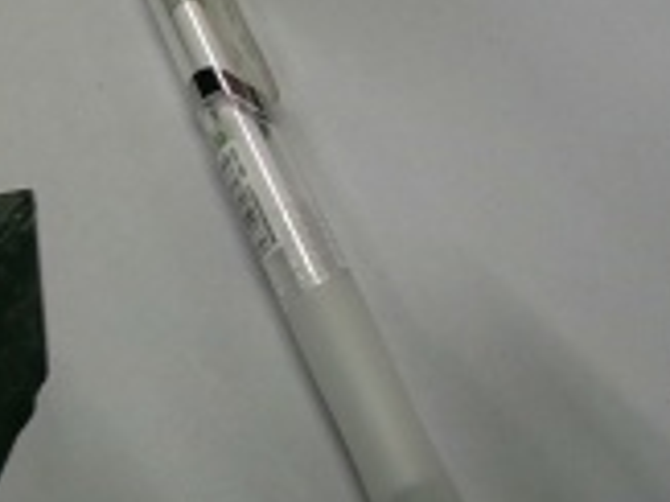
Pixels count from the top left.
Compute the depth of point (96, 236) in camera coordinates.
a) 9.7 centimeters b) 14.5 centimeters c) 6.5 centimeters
b)
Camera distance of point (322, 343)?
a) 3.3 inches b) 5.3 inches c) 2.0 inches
b)
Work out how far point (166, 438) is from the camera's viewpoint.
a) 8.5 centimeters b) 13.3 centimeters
b)
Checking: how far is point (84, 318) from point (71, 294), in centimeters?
0.5 centimeters.
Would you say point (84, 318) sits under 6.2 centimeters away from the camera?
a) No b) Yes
a)
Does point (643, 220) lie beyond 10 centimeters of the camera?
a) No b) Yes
b)
